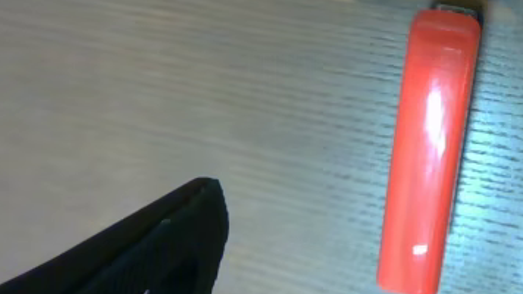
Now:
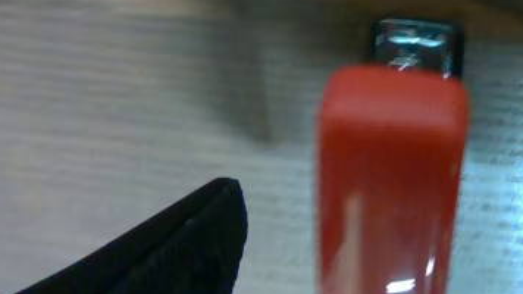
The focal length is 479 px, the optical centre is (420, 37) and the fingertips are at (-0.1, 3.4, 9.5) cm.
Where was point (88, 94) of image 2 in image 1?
[258, 43]
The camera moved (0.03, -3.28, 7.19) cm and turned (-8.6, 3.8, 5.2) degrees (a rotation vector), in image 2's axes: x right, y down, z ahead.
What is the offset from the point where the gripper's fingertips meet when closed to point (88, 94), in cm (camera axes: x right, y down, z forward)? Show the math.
Match in image 1: (258, 43)
Lens distortion: small
With the camera's turn undone = (258, 43) rotated by (8.6, -3.8, -5.2) degrees = (218, -13)
Shift in x = 218 - 88 = 130 px
Pixels from centre = 218 - 420 = -202 px
Depth = (focal length * move right - pixels from centre * move ahead) / shift = (479 * 0.03 - (-202) * 7.19) / 130 = (14.37 - (-1452.38)) / 130 = 1466.75 / 130 = 11.3 cm
Right of the camera: about -8.0 cm
Down from the camera: about 1.4 cm
From the fingertips = (right, down, depth) - fingertips = (-8.0, 1.4, 11.3) - (-0.1, 3.4, 9.5) = (-7.9, -2.0, 1.8) cm
Between the fingers? no
